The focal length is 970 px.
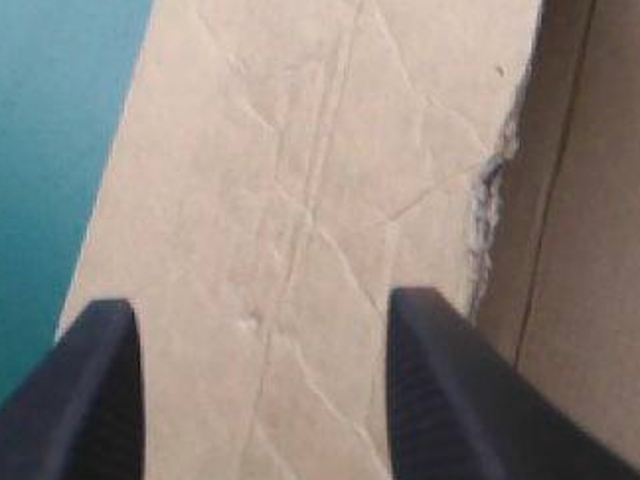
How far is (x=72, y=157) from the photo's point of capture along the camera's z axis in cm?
43.3

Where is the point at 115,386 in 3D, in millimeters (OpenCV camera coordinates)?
(-21, 15, 103)

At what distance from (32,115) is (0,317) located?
92 mm

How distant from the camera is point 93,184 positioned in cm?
42.8

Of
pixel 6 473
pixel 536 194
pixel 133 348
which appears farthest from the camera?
pixel 536 194

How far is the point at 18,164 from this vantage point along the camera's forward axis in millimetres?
438

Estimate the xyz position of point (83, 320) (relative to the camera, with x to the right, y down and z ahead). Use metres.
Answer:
(-0.026, 0.009, 0.109)

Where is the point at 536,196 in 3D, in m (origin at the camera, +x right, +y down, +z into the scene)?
(0.082, -0.017, 0.381)

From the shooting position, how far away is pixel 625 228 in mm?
372

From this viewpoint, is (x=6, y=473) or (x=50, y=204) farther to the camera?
(x=50, y=204)

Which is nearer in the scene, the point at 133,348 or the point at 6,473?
the point at 6,473

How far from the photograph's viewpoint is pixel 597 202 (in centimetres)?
37.6

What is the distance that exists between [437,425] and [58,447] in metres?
0.035

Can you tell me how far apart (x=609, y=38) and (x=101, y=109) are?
0.219 m

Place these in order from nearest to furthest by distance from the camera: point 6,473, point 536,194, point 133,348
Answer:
1. point 6,473
2. point 133,348
3. point 536,194

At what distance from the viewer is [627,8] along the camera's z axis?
387 mm

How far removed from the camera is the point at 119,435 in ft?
0.348

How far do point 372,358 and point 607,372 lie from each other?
0.229 metres

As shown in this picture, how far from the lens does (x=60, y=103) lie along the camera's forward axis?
440mm

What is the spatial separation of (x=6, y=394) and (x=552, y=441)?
36.8 centimetres

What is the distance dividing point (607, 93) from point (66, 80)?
9.31 inches

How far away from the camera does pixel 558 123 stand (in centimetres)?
38.4
